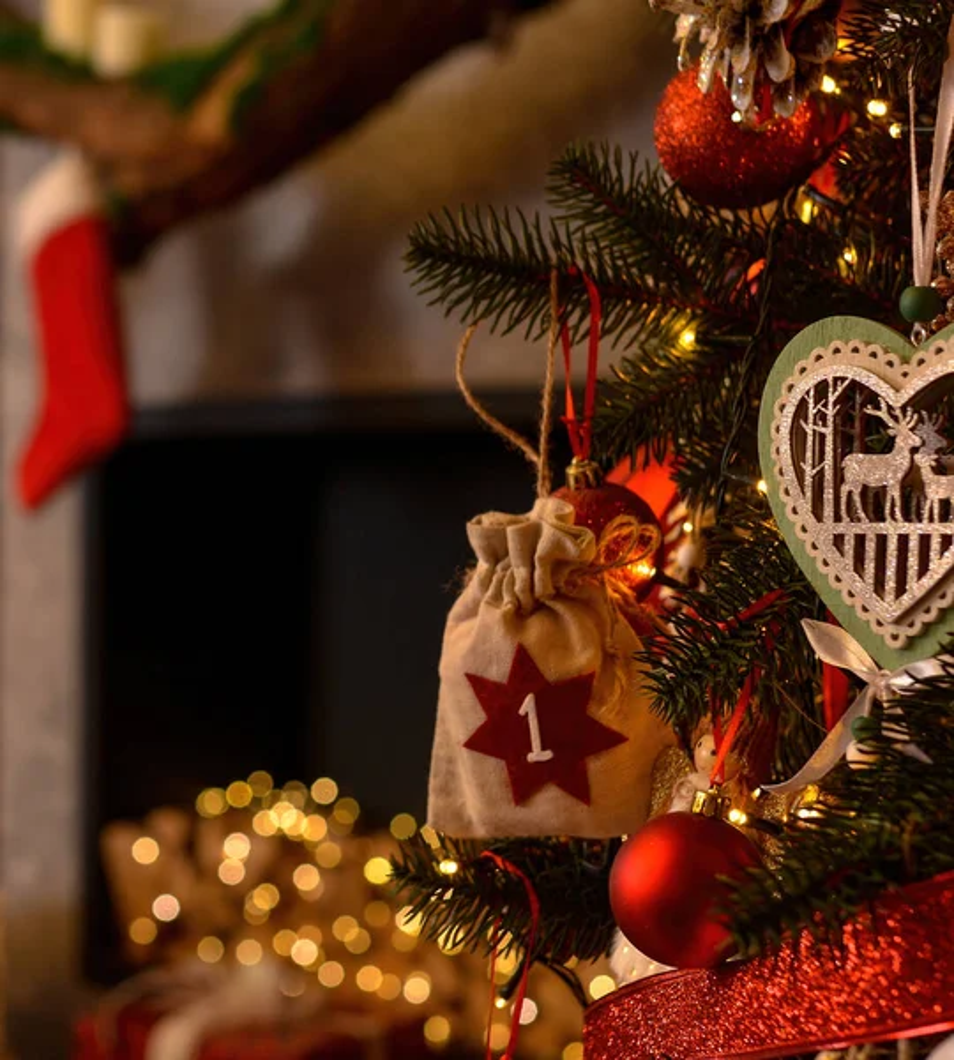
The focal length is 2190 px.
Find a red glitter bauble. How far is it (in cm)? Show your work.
Location: (734, 145)
Opposite edges: (656, 129), (820, 163)
Size in pixels = √((820 - 656)² + (163 - 129)²) = 167 px
Actual size ≈ 7.3 cm
Depth = focal length · actual size / size in pixels = 2190 · 7.3 / 167 = 95.7 cm
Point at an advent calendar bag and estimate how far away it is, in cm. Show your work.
Location: (541, 689)
Opposite edges: (534, 506), (548, 834)
Size in pixels = √((548 - 534)² + (834 - 506)²) = 328 px
Actual size ≈ 14.1 cm
Depth = focal length · actual size / size in pixels = 2190 · 14.1 / 328 = 94.1 cm
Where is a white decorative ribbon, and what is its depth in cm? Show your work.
Location: (863, 705)
Opposite edges: (797, 790), (873, 659)
Size in pixels = √((873 - 797)² + (790 - 659)²) = 151 px
Actual size ≈ 5.8 cm
Depth = focal length · actual size / size in pixels = 2190 · 5.8 / 151 = 84.1 cm
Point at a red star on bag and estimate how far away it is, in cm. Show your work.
Location: (539, 728)
Opposite edges: (476, 673), (589, 804)
Size in pixels = √((589 - 476)² + (804 - 673)²) = 173 px
Actual size ≈ 7.3 cm
Depth = focal length · actual size / size in pixels = 2190 · 7.3 / 173 = 92.4 cm
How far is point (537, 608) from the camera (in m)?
0.947
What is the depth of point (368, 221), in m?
2.193
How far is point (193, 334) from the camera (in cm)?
237.9
